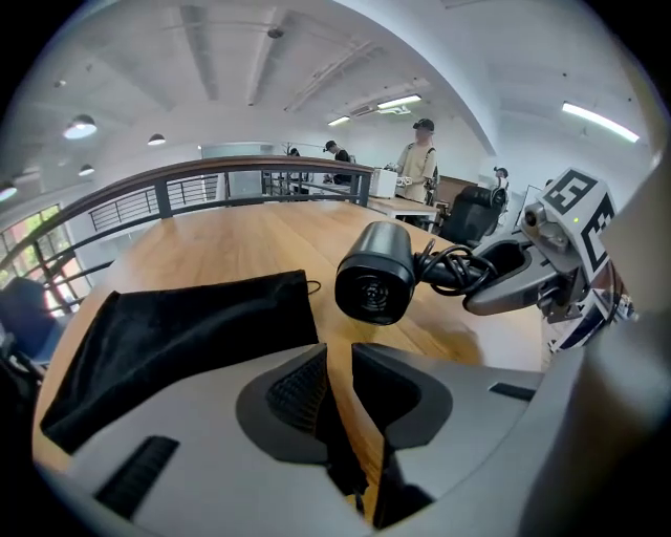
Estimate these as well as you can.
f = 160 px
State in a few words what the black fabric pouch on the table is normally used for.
storing or carrying items

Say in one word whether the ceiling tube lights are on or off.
On

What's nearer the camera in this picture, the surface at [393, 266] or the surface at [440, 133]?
The surface at [393, 266]

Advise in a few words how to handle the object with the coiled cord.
grip the body, avoid snagging the cord

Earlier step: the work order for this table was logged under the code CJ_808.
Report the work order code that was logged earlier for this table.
The work order code logged for this table was CJ_808.

